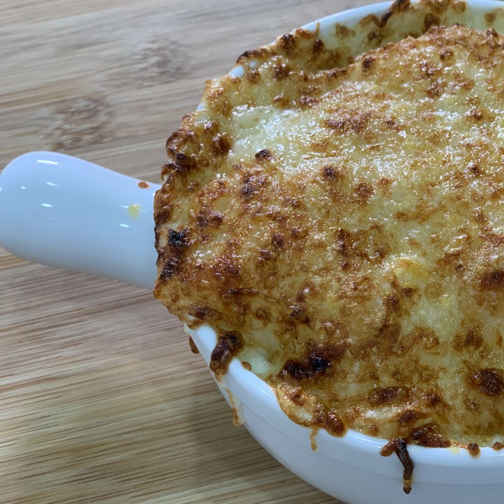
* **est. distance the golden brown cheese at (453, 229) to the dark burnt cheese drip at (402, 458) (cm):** 5
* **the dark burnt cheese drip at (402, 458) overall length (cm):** 1
